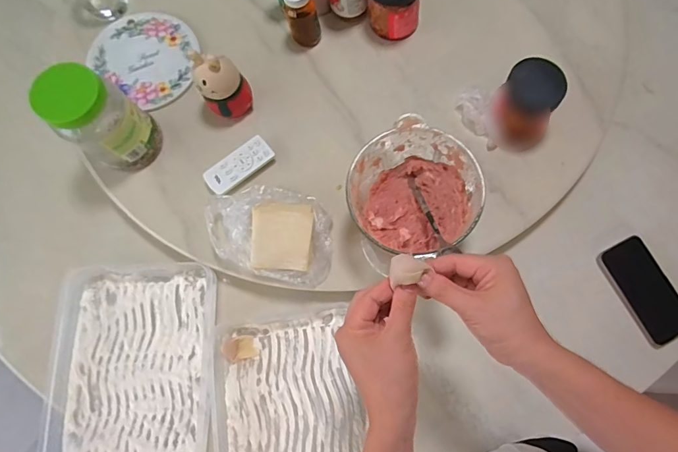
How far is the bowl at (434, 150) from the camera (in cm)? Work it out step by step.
Edges: (403, 114), (456, 244)
Physical size ≈ 19.2 cm
Size in pixels = √((456 − 403)² + (244 − 114)²) = 140 px
Focal length ≈ 410 px
Distance from the camera = focal length × physical size / size in pixels = 410 × 19.2 / 140 = 56.2 cm
